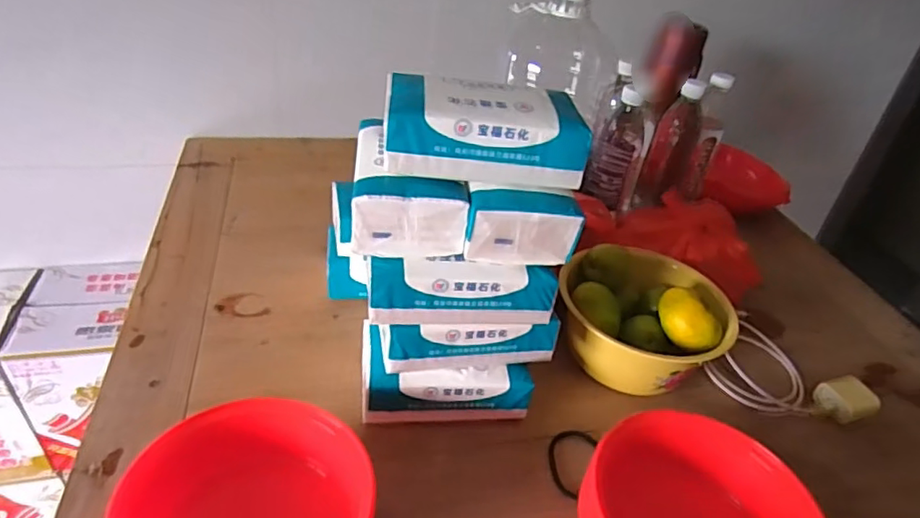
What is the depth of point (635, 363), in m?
0.586
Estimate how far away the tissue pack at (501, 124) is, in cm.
47.5
